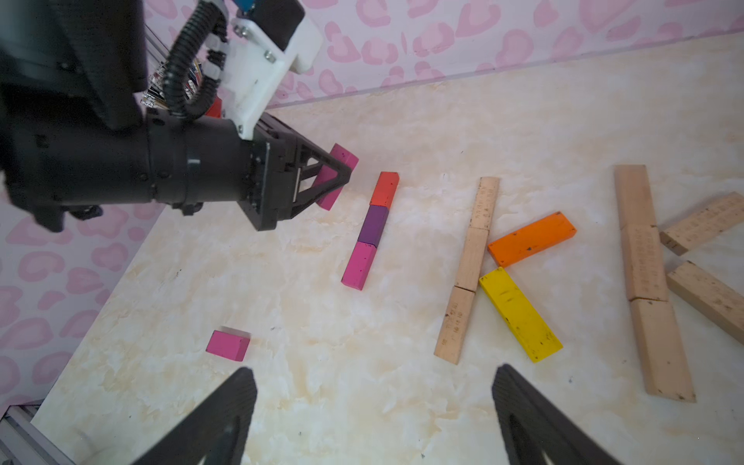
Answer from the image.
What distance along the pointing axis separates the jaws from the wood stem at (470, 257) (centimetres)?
about 20.8 cm
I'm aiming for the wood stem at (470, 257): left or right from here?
right
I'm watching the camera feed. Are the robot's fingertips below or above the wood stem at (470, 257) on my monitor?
below
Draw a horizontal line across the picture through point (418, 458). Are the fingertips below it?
no
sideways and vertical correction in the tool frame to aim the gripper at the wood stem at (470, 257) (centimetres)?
right 12.0 cm, down 7.8 cm
